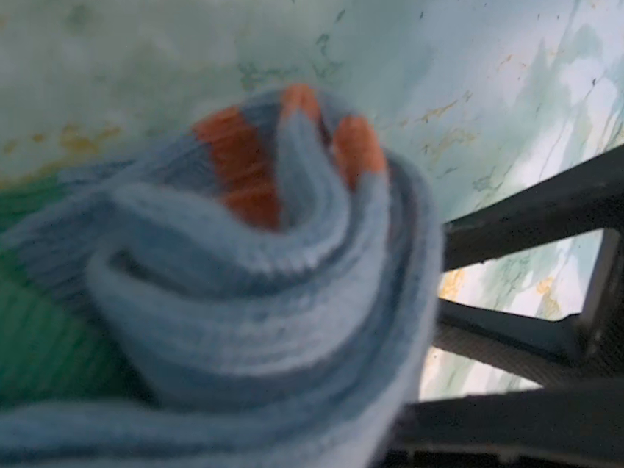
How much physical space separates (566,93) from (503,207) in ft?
0.415

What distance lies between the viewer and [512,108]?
184mm

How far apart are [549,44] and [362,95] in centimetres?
11.1

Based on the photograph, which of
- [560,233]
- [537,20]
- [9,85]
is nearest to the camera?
[9,85]

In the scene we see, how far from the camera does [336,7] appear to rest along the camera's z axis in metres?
0.111

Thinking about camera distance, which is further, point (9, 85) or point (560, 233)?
point (560, 233)

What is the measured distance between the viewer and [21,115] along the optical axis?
6.9cm

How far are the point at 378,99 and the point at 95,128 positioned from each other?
74mm

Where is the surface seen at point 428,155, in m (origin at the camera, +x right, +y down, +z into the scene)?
(0.034, -0.021, 0.151)

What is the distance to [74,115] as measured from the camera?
0.243 ft

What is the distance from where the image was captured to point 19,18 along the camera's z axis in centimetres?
6.6

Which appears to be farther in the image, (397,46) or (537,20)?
(537,20)

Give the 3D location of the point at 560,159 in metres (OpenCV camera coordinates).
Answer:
(0.107, -0.029, 0.228)

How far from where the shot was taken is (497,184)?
18.7cm

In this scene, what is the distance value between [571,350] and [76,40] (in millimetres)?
130

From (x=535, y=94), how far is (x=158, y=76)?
0.520 ft

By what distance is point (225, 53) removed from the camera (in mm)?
93

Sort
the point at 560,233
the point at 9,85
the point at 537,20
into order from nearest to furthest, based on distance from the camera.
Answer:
the point at 9,85, the point at 560,233, the point at 537,20

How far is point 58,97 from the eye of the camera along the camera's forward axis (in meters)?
0.072

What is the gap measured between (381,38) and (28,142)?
3.39 inches

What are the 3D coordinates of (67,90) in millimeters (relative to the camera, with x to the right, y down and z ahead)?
(-37, -20, 73)

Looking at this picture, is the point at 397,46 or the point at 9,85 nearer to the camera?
the point at 9,85

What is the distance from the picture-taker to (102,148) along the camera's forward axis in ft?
0.257
